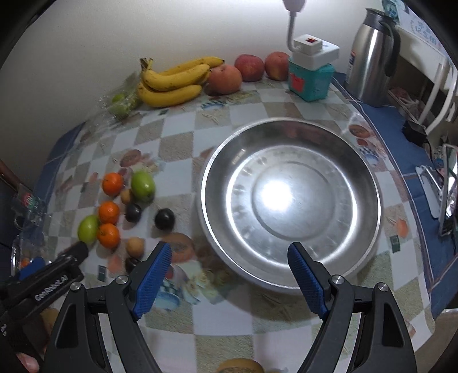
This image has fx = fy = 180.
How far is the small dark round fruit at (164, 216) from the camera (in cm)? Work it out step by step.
Physical size ≈ 2.7 cm
Endpoints: (164, 208), (164, 230)
Size in the image = 230 − 208 = 22 px
Distance = focal length × physical size / size in the image = 180 × 2.7 / 22 = 22.1 cm
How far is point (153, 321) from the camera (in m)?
0.161
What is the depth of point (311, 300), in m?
0.071
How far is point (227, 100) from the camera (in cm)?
32.0
